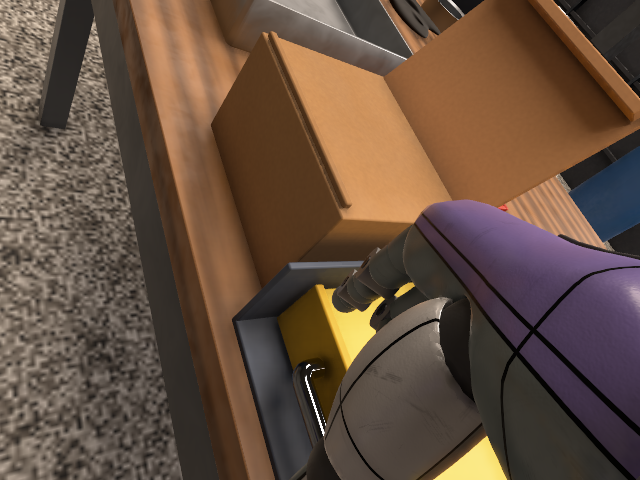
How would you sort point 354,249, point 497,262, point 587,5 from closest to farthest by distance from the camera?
point 497,262
point 354,249
point 587,5

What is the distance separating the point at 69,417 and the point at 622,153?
470.9cm

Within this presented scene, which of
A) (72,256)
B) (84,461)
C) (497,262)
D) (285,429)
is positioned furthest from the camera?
(72,256)

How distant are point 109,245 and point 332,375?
3.795ft

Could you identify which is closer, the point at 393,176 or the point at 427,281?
the point at 427,281

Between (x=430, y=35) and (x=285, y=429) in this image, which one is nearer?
(x=285, y=429)

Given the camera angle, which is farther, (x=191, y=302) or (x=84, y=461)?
(x=84, y=461)

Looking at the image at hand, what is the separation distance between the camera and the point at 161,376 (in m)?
1.181

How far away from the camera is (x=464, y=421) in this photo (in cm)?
8.3

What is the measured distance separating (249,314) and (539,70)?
1.207 ft

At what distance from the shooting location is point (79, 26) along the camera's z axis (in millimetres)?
1166

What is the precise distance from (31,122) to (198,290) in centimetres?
133.2

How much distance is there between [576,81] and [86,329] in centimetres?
117.5

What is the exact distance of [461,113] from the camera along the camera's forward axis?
474 millimetres

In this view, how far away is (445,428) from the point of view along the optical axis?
3.31 inches

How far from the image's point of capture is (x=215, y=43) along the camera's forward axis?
2.003 feet

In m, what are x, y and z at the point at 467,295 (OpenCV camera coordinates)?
(0.029, 0.011, 0.088)

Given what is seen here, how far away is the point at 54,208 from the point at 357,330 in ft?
3.981

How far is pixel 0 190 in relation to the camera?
3.965ft

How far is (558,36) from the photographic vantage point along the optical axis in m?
0.433

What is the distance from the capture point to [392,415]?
0.087m

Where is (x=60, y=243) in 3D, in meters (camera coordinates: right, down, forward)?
(-0.719, 0.010, 1.222)

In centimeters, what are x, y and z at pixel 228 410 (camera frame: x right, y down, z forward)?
(-7.2, 13.4, 34.6)
